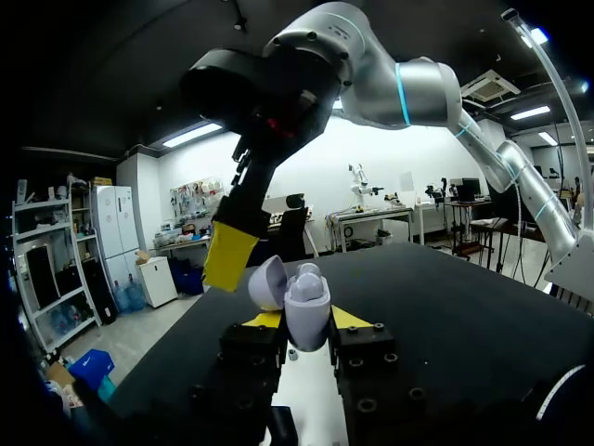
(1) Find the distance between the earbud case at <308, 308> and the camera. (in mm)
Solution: 88 millimetres.
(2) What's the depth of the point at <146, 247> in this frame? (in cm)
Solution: 245.0 centimetres.
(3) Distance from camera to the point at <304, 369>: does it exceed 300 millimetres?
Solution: Nope.
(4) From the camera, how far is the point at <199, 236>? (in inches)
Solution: 103.2 inches.
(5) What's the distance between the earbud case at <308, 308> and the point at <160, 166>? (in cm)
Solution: 438.4 centimetres.
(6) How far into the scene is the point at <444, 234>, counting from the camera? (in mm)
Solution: 3322 millimetres.
